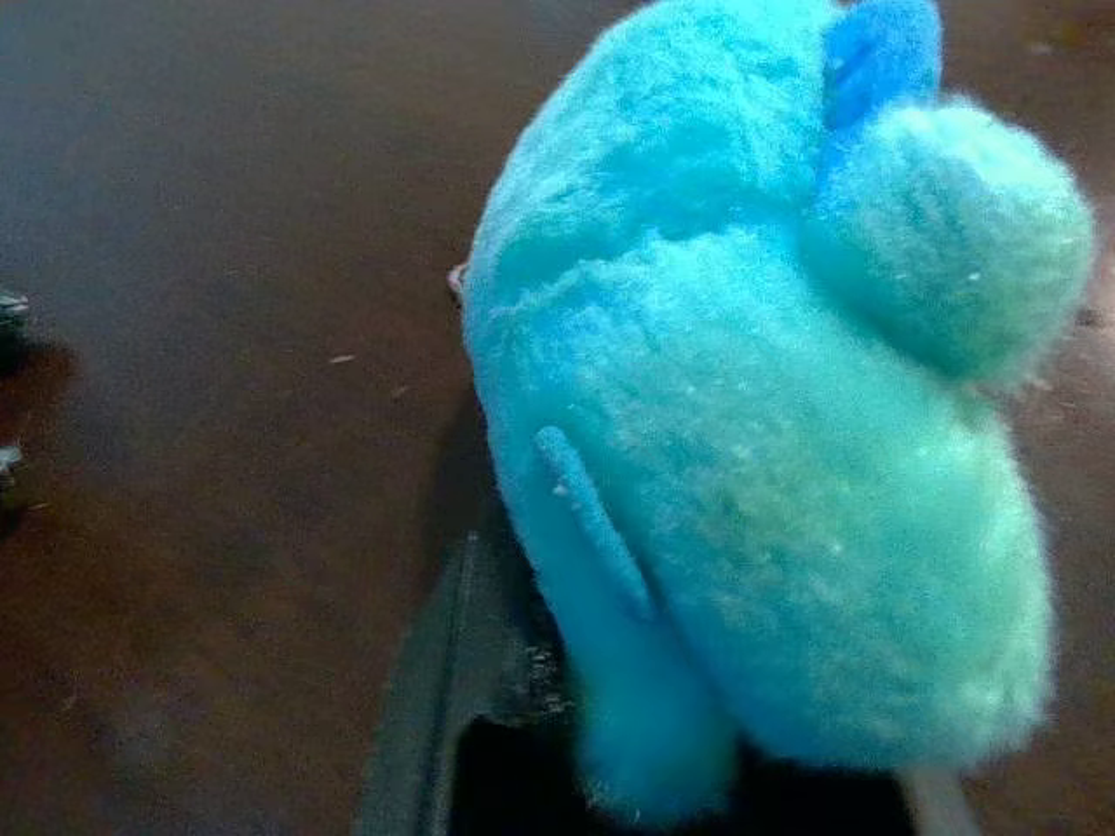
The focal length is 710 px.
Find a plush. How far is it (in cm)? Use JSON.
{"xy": [767, 436], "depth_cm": 5.7}
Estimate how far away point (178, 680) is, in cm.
10.1
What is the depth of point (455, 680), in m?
0.065
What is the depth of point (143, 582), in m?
0.110
